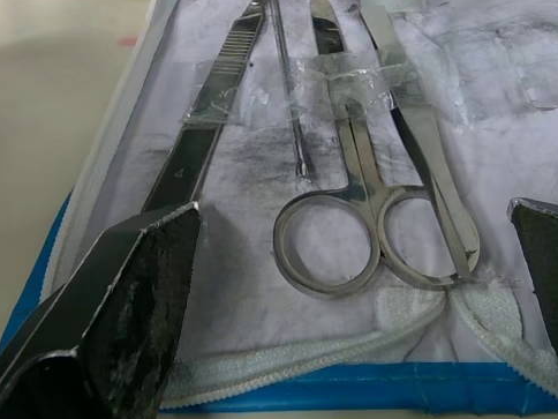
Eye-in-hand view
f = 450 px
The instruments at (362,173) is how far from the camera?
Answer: Approximately 107mm
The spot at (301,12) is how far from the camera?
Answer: Approximately 148mm
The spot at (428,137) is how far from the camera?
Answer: Approximately 112mm
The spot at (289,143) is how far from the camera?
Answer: Approximately 115mm
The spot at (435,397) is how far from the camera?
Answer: Approximately 79mm
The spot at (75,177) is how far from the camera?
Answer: Approximately 116mm
